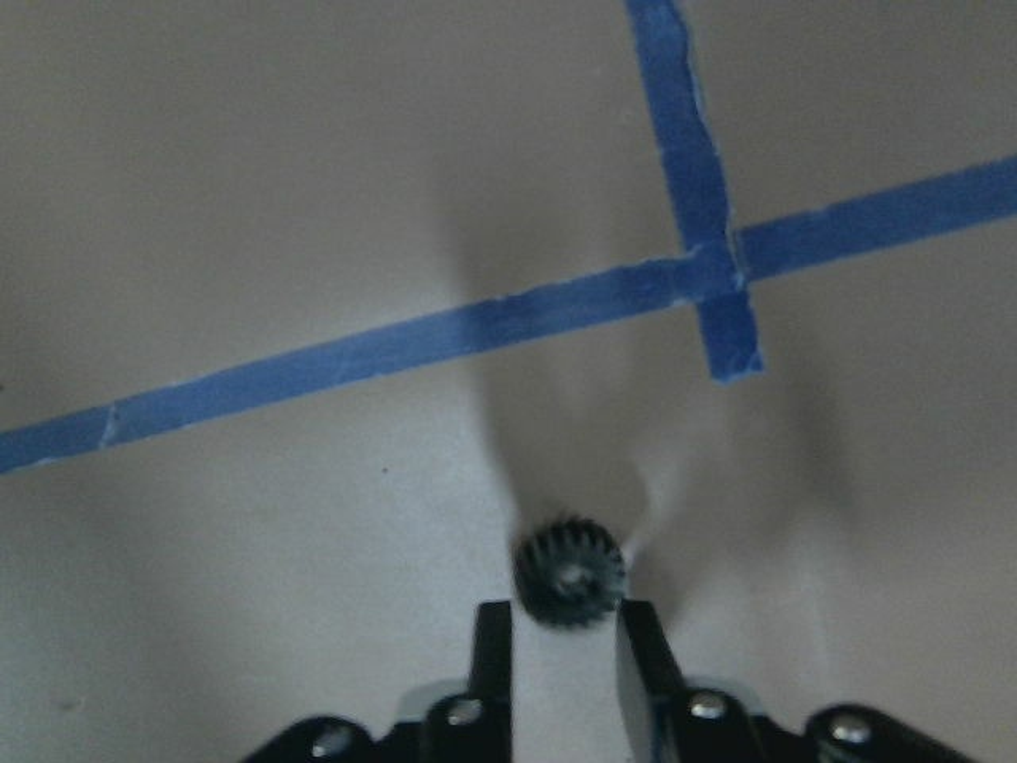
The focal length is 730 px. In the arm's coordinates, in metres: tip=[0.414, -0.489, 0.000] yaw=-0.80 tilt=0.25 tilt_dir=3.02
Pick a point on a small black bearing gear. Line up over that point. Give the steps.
Small black bearing gear: pixel (568, 576)
Going straight down, the gripper lands at: (569, 644)
Gap right in the image ≈ 0.000 m
Gap up in the image ≈ 0.019 m
Image right, in the arm's axes = (cos(yaw), sin(yaw)) = (cos(-0.80), sin(-0.80)) = (0.697, -0.717)
Image up, in the arm's axes = (-sin(yaw), cos(yaw)) = (0.717, 0.697)
Move = gap right × image right + gap up × image up = 0.000 × (0.697, -0.717) + 0.019 × (0.717, 0.697) = (0.014, 0.013) m
New position = tip + move = (0.414, -0.489) + (0.014, 0.013) = (0.428, -0.476) m
Length of the move = √(0.014² + 0.013²) = 0.019 m
Lined up before the move (within 0.02 m)? 0.019 < 0.02, so yes
